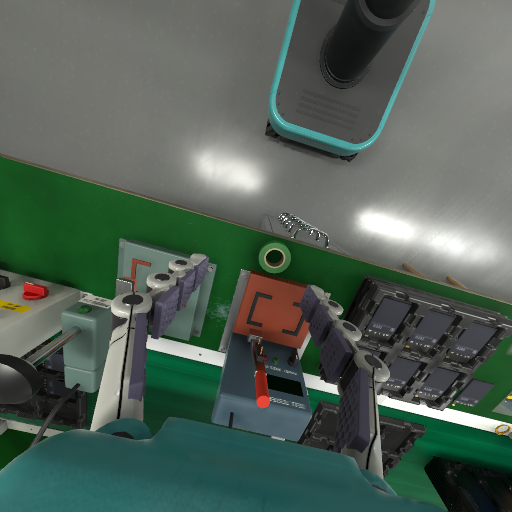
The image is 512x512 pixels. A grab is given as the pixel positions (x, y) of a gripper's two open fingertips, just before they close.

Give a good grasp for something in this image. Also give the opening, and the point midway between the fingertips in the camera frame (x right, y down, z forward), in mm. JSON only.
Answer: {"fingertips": [[254, 259], [294, 251]], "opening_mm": 83, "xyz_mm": [37, -1, 370]}

